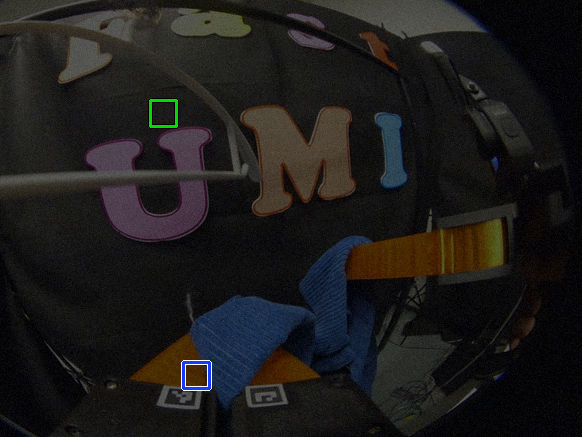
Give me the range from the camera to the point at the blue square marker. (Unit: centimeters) ~7.1 centimetres
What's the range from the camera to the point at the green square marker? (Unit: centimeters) ~43.4 centimetres
